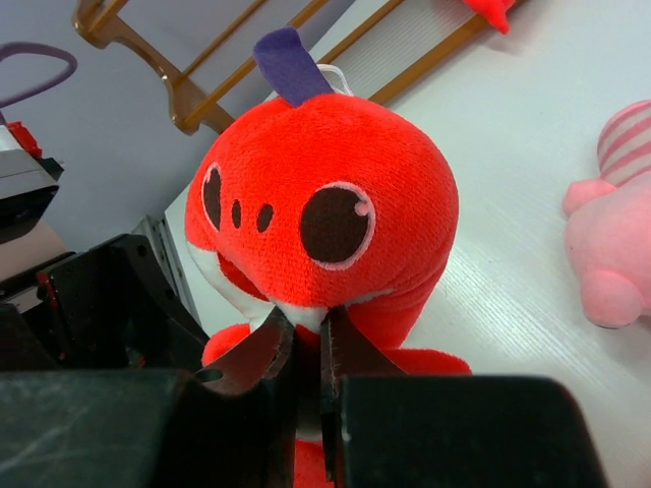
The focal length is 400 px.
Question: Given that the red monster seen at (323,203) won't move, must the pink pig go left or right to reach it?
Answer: left

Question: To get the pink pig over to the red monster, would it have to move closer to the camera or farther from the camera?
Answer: closer

